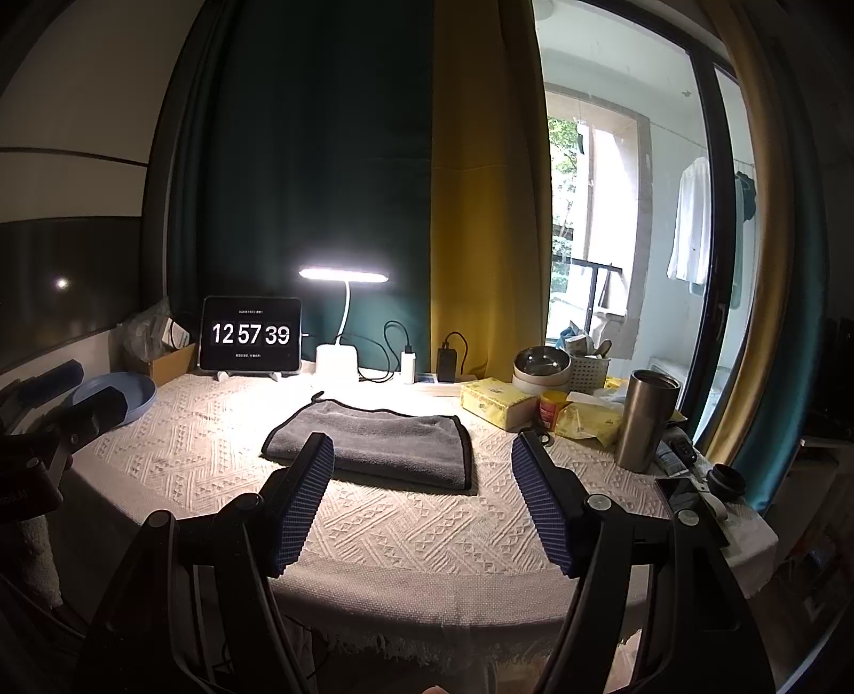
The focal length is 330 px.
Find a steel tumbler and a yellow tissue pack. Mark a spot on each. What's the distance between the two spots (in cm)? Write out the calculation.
Steel tumbler: at (650, 399), depth ~ 39.0 cm
Yellow tissue pack: at (496, 401), depth ~ 56.9 cm
Offset in the image plane ~ 20.1 cm
Depth offset = 56.9 - 39.0 = 17.9 cm
Distance = sqrt(offset in the image plane**2 + depth offset**2) = sqrt(20.1**2 + 17.9**2) = 26.9 cm
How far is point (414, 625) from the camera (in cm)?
20.8
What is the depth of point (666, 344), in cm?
208.6
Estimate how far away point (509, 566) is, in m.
0.275
